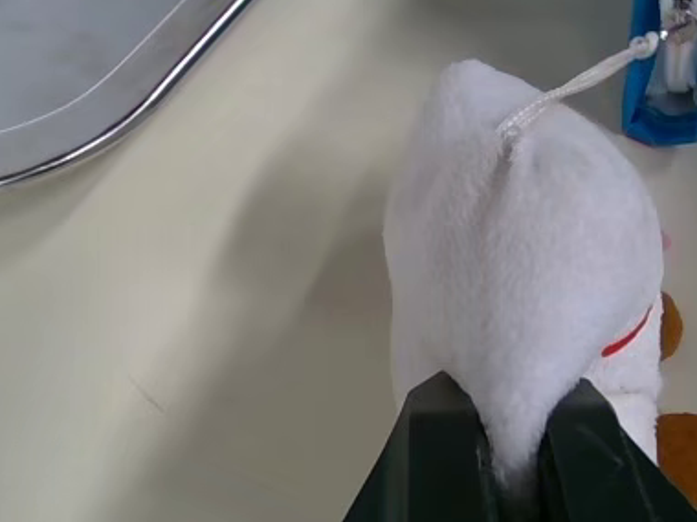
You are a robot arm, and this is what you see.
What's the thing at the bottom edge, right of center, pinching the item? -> It's a pair of dark gripper jaws.
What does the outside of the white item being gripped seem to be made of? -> It looks like soft, fuzzy plush fabric.
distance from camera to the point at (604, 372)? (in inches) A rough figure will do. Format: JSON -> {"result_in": 3}
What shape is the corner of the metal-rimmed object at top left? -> The corner is rounded.
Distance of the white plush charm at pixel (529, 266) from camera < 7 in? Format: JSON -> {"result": true}
